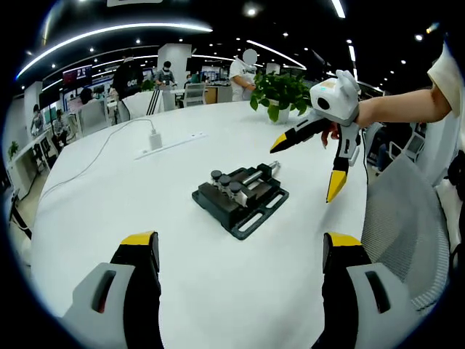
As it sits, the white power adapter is 5.6 cm tall.
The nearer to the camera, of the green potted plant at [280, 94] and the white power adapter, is the white power adapter.
